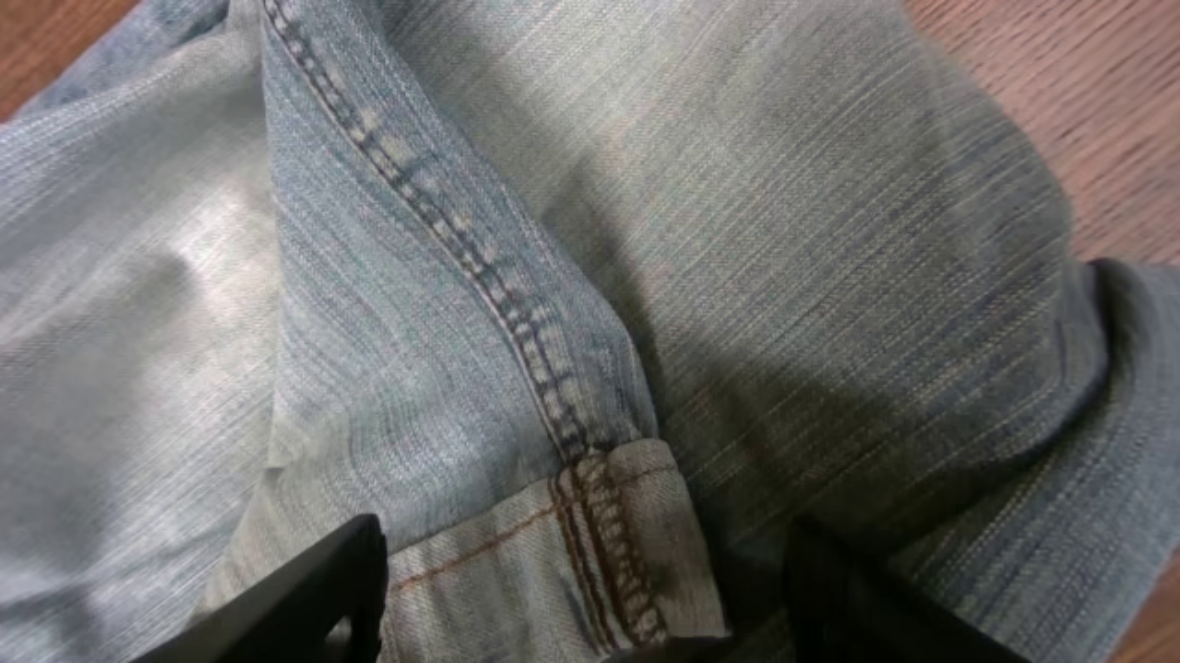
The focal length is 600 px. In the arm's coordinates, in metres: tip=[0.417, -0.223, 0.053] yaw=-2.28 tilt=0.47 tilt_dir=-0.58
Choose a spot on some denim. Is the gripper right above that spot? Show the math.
Denim: pixel (579, 282)
Spot straight below the gripper: (586, 534)
Gap right in the picture: about -0.002 m
Gap up in the picture: about 0.043 m
Picture right, in the arm's axes = (cos(yaw), sin(yaw)) = (cos(-2.28), sin(-2.28)) = (-0.651, -0.759)
Picture up, in the arm's axes = (-sin(yaw), cos(yaw)) = (0.759, -0.651)
Move = gap right * picture right + gap up * picture up = -0.002 * (-0.651, -0.759) + 0.043 * (0.759, -0.651) = (0.034, -0.026) m
Target = tip + move = (0.417, -0.223) + (0.034, -0.026) = (0.451, -0.249) m
Length of the move = sqrt(0.034^2 + (-0.026)^2) = 0.043 m
Lined up (within 0.02 m)? 0.043 >= 0.02, so no
